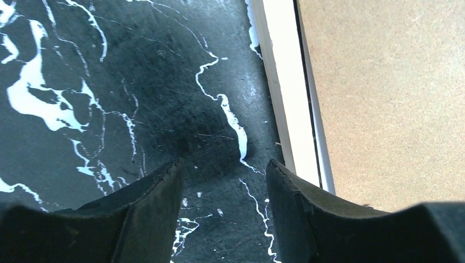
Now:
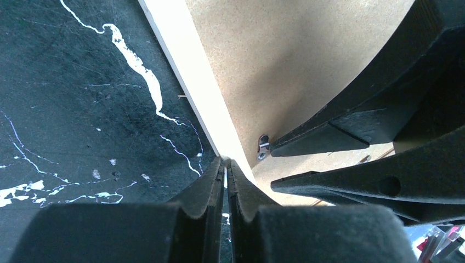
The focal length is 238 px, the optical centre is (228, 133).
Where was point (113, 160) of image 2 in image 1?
[199, 193]
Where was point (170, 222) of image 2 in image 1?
on the gripper
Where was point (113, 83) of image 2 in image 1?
[214, 134]
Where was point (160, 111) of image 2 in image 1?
[243, 159]
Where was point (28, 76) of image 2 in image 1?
[163, 125]
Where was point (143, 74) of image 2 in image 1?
[237, 130]
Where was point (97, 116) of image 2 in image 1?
[197, 157]
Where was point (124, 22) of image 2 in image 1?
[232, 93]
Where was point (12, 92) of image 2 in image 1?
[151, 134]
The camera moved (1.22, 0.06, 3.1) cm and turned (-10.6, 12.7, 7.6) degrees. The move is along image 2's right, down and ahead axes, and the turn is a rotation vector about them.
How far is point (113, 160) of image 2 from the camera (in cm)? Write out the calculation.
In image 1: (199, 193)
Lens distortion: small
Without the rotation = (199, 193) rotated by (10.6, -12.7, -7.6) degrees = (150, 156)
Shift in x = 150 − 113 = 37 px
Pixels from centre = 150 − 228 = -78 px
Depth = (focal length × move right − pixels from centre × move ahead) / shift = (238 × 1.22 − (-78) × 3.1) / 37 = (290.36 − (-241.8)) / 37 = 532.16 / 37 = 14.4 cm
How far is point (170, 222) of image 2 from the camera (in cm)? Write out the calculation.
In image 1: it moves with the camera, so can't triangulate
Depth by eye ≈ 3.5 cm
